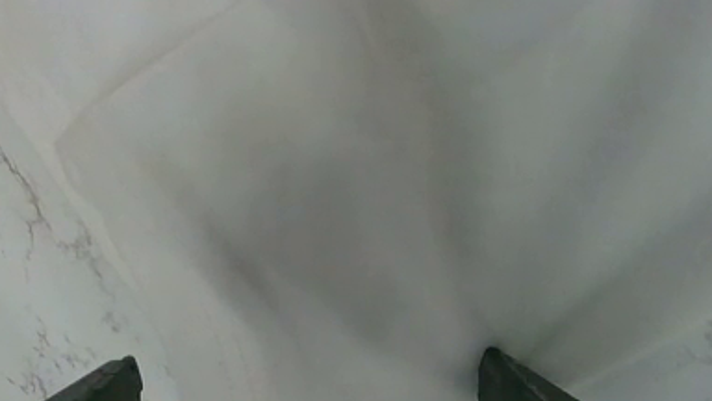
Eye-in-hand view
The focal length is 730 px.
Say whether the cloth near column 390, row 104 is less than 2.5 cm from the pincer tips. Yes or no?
no
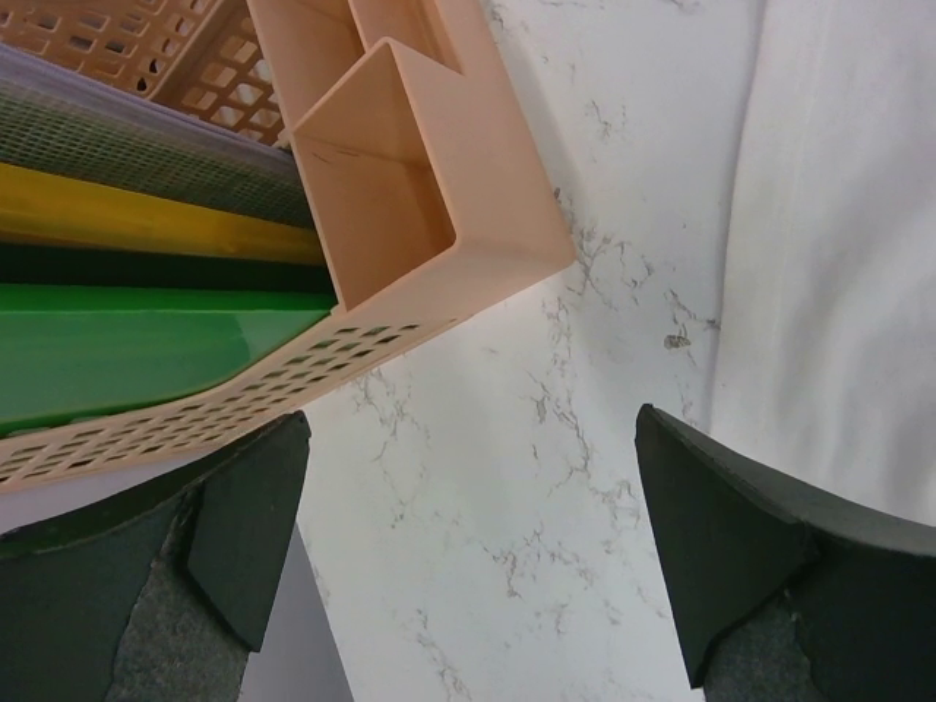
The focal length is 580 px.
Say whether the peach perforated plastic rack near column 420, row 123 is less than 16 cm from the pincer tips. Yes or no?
yes
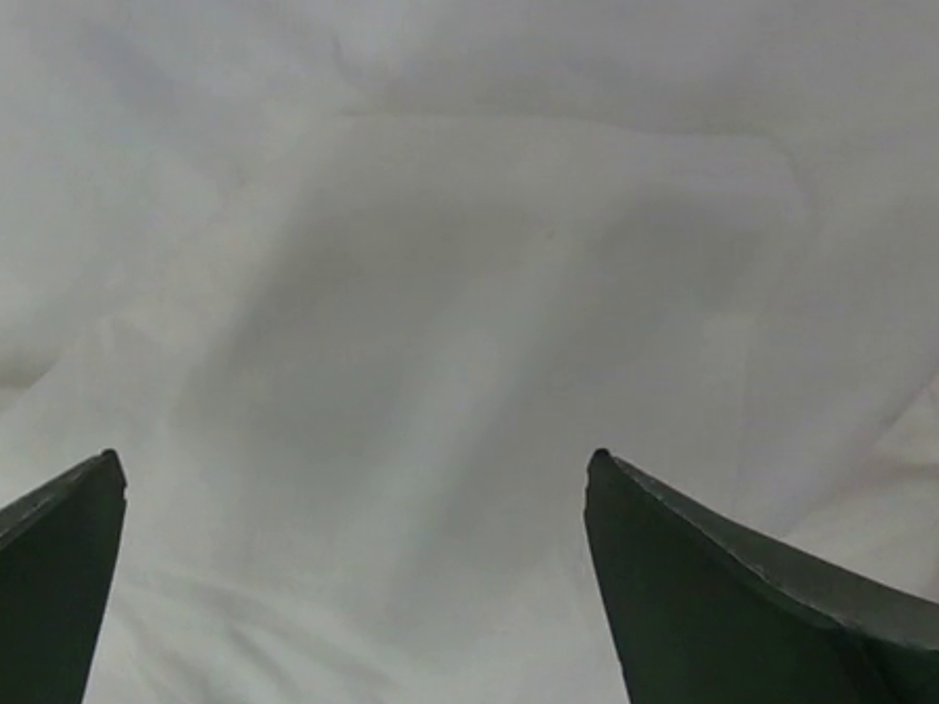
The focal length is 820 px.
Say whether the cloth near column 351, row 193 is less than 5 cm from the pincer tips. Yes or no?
no
